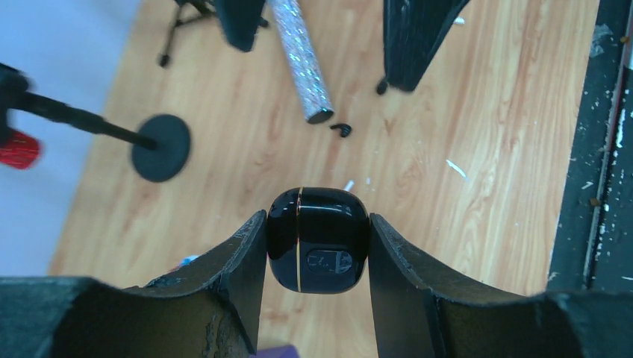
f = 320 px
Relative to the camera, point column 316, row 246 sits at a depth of 135 millimeters.
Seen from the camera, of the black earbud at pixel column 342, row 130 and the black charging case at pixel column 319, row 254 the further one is the black earbud.
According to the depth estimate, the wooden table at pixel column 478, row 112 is 386 millimeters from the camera.
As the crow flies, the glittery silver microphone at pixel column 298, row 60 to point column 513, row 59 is 264 millimeters.
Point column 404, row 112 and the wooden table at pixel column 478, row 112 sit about 87 millimeters from each other.
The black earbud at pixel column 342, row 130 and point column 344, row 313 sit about 228 millimeters from each other.
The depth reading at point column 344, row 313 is 391 millimeters.
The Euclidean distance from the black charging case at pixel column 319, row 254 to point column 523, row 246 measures 309 millimeters.
